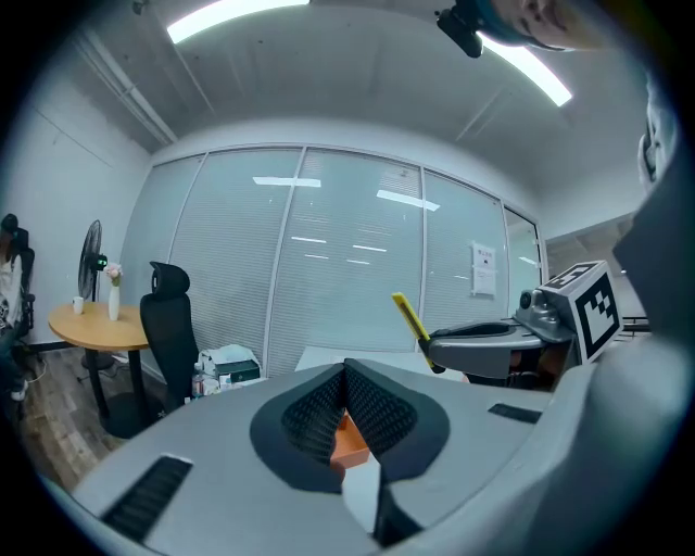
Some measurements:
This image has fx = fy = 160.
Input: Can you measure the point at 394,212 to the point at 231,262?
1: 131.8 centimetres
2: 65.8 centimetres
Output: 1
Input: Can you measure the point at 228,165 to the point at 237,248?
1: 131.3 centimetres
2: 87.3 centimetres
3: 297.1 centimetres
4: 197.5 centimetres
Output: 2
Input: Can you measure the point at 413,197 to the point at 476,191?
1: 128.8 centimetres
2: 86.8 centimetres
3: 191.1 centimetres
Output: 2
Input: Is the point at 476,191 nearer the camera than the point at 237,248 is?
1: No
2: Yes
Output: 1
